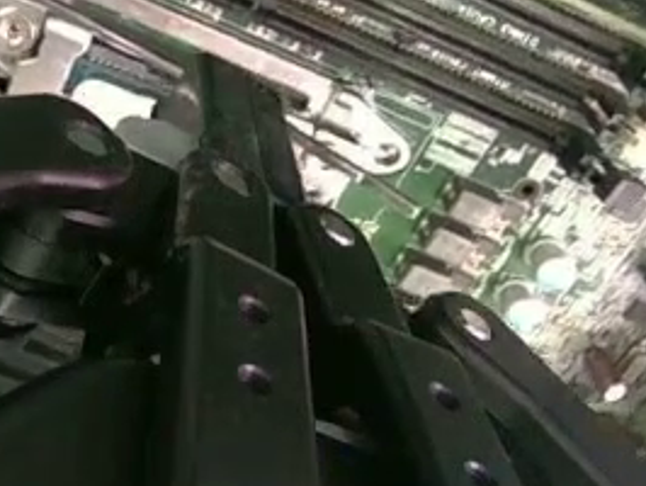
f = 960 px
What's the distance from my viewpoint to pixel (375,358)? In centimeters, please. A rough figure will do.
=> 10 cm
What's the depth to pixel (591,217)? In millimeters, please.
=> 226 mm
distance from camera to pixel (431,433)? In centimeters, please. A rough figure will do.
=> 9 cm
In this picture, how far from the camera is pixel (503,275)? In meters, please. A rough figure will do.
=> 0.23 m
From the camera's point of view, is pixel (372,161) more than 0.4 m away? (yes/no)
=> no
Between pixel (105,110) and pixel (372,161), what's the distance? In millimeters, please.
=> 59 mm
